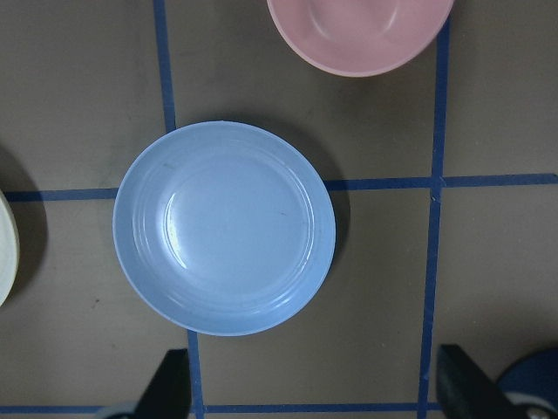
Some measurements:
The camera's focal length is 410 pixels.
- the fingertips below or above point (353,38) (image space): below
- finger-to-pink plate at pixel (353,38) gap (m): 0.270
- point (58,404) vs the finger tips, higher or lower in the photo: lower
